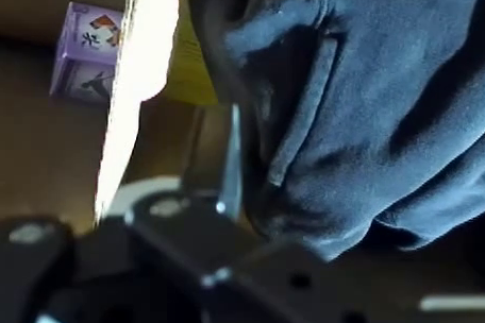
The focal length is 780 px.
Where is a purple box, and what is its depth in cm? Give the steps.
Position in the image: (87, 44)
Edge pixels: (79, 99), (95, 6)
Apparent span = sqrt((95 - 79)**2 + (99 - 6)**2) = 94 px
Physical span ~ 8.2 cm
Depth = focal length * physical span / apparent span = 780 * 8.2 / 94 = 68.0 cm
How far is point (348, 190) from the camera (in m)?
0.488
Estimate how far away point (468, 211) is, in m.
0.541
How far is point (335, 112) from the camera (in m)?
0.473
